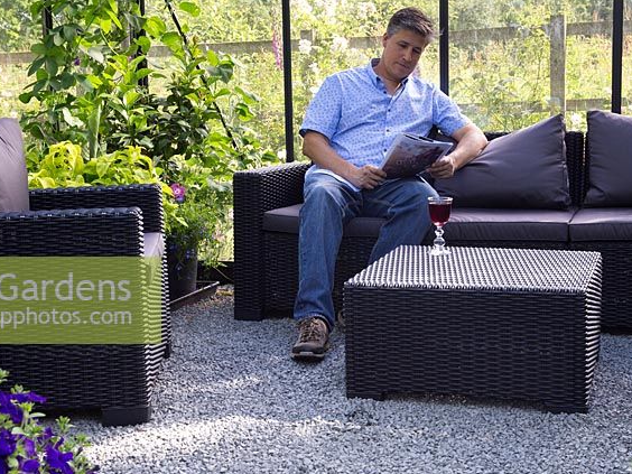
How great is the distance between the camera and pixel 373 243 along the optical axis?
12.1 feet

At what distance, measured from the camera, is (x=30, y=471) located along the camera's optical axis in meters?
1.61

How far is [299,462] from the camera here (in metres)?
2.37

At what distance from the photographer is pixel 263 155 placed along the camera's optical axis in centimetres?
443

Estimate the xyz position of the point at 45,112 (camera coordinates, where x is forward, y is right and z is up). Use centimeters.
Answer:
(409, -111, 51)

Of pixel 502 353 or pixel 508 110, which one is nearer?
pixel 502 353

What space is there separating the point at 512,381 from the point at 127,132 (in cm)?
222

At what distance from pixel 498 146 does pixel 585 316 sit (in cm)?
148

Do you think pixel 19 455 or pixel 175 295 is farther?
pixel 175 295

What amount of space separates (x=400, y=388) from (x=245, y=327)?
1119 mm

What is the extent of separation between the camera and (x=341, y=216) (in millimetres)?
3608

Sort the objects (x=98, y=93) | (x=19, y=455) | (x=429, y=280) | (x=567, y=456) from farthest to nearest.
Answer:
(x=98, y=93)
(x=429, y=280)
(x=567, y=456)
(x=19, y=455)

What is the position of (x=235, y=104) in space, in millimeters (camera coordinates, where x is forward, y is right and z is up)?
(4500, -362, 599)

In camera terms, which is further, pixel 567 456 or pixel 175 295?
pixel 175 295

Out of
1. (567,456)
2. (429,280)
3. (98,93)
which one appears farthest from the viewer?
(98,93)

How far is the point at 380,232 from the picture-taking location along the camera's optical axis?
12.0ft

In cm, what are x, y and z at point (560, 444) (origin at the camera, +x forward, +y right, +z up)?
(244, 61, -51)

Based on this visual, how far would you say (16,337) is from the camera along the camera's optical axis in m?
2.57

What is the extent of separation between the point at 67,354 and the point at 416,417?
0.94m

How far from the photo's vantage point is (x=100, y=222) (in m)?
2.58

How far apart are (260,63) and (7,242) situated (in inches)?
91.0

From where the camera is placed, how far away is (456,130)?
13.2 feet

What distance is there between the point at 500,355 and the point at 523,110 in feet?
6.27
